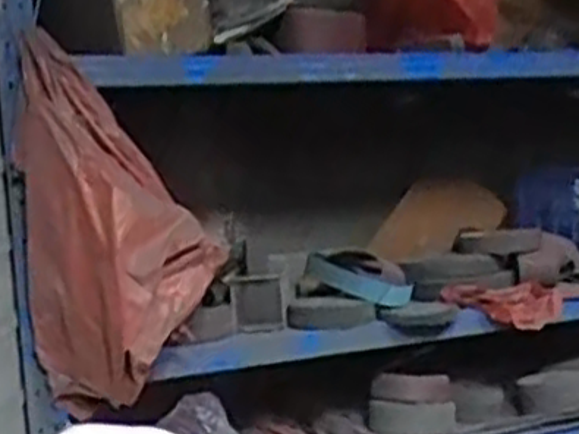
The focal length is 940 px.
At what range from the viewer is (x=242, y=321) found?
2017mm

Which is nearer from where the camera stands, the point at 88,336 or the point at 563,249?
the point at 88,336

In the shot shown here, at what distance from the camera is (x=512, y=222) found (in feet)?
7.721

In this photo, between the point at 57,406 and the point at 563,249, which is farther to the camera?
the point at 563,249

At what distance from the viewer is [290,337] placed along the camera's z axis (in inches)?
77.06

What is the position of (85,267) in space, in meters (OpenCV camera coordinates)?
(-0.363, 0.091, 1.709)

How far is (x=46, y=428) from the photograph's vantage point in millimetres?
1796

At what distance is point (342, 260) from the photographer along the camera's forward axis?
2140 millimetres

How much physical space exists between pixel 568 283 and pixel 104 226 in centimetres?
122.3

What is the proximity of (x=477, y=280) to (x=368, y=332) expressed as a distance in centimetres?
42.4

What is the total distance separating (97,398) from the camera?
1.772 m

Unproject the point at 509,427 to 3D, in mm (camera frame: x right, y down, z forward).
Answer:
(532, 510, 2242)

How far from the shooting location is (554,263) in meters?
2.283

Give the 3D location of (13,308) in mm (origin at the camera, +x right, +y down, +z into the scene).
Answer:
(-499, 167, 1743)

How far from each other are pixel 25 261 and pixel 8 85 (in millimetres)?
320

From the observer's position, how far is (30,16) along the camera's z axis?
173.6 centimetres

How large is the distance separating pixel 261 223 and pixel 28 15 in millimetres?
940

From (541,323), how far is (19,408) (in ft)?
3.756

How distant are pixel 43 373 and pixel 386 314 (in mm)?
704

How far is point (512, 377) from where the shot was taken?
2.297 metres

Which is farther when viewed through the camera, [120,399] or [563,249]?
[563,249]
